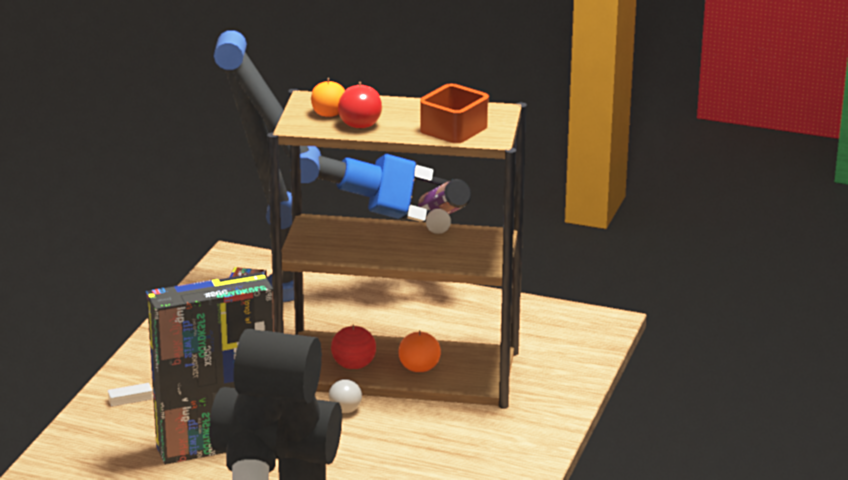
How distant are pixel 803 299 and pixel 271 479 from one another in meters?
2.633

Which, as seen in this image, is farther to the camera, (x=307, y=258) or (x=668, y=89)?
(x=668, y=89)

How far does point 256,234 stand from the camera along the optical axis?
6100 millimetres

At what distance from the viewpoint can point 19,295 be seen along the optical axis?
5.780 metres

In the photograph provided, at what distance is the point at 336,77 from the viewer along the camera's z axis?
7.089 metres

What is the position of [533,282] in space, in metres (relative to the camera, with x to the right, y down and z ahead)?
(0.300, 0.116, 5.859)

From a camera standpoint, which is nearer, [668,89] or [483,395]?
[483,395]

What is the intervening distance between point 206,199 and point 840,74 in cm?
198.2

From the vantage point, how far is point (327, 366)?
3.773 meters

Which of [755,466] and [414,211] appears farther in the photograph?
[755,466]

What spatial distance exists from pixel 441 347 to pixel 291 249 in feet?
1.175

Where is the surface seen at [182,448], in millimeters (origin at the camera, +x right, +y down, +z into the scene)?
(-398, 343, 3523)

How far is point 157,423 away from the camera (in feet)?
11.575

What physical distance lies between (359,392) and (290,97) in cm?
51.8

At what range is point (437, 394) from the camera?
3698 mm

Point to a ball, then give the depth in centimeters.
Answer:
(438, 221), 368.5 centimeters

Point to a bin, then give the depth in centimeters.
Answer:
[454,113], 345.8 centimeters

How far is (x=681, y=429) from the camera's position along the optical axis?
17.097ft

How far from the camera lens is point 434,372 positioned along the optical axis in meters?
3.757
